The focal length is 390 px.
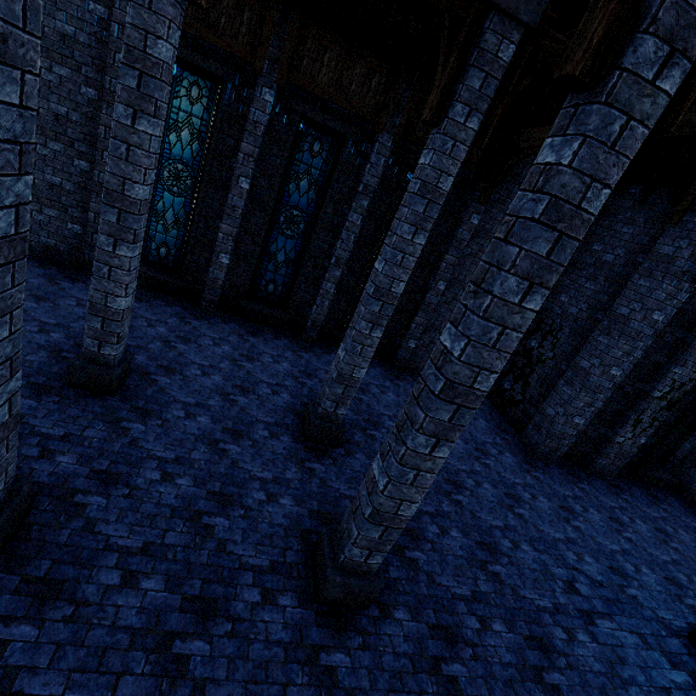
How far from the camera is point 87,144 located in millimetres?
8816

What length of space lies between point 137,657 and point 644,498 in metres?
12.8

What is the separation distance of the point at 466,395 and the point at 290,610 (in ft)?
10.3

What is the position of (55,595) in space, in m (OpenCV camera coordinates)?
(-2.80, 2.37, 3.49)

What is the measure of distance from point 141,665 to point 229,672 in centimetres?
80

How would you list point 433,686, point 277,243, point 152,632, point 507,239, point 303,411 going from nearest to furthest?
point 507,239, point 152,632, point 433,686, point 303,411, point 277,243

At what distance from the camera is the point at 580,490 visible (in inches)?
390

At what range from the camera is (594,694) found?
4887mm

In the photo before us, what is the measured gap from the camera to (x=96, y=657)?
3218mm

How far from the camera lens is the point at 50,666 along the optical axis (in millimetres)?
3047

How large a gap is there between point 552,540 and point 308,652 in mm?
5636

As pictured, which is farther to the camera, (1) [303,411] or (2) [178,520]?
(1) [303,411]

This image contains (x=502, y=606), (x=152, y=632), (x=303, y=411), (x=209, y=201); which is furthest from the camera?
(x=209, y=201)

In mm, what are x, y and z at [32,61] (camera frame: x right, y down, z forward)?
(-1966, -1776, 2398)

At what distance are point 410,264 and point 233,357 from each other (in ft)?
16.0

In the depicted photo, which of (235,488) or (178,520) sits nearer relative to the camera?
(178,520)

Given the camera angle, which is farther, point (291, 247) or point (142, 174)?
point (291, 247)

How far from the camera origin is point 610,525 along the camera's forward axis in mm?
8907

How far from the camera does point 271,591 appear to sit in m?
4.38

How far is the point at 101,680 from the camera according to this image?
3.10 m

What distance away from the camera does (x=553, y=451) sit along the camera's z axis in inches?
413

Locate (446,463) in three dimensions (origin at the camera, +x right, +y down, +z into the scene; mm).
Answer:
(2145, 2552, 8506)

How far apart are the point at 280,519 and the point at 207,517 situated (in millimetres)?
1006
